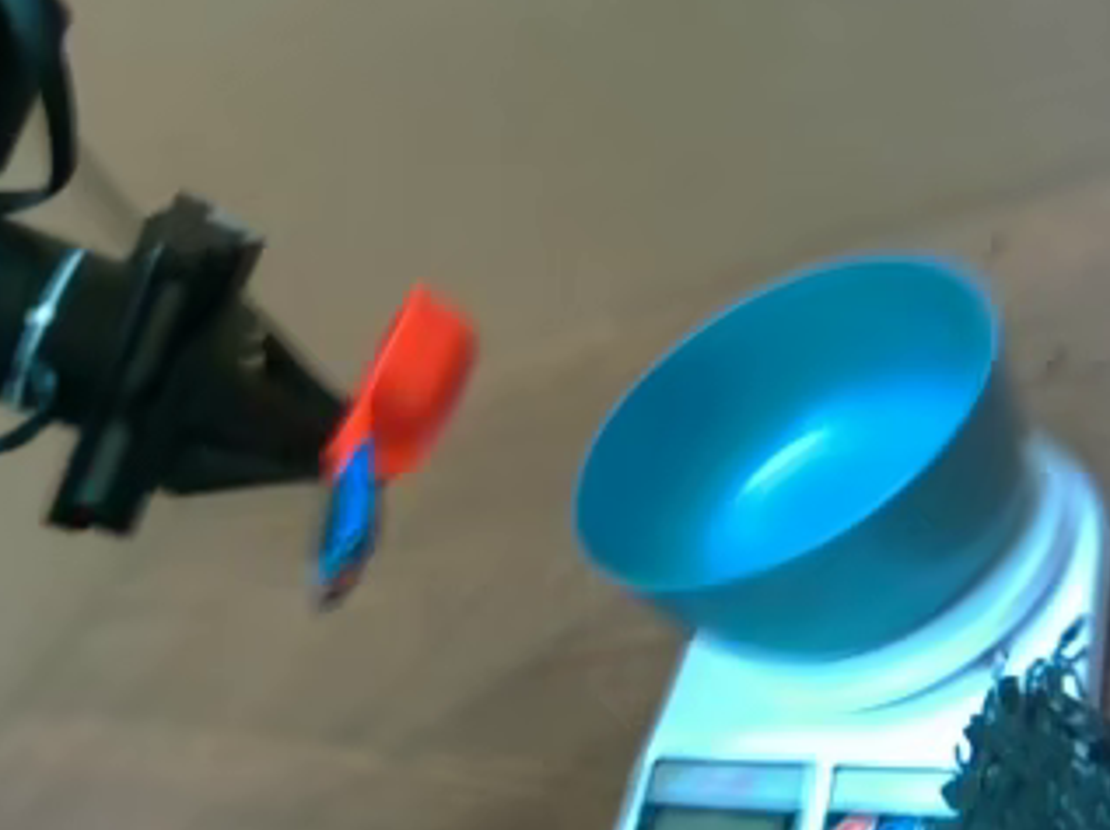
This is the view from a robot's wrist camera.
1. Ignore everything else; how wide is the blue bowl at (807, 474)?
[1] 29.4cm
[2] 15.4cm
[2] 15.4cm
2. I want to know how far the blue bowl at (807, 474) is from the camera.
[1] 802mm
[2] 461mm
[2] 461mm
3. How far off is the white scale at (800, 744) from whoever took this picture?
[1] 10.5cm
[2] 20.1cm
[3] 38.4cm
[3] 38.4cm
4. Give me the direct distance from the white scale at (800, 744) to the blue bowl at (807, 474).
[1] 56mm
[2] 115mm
[2] 115mm
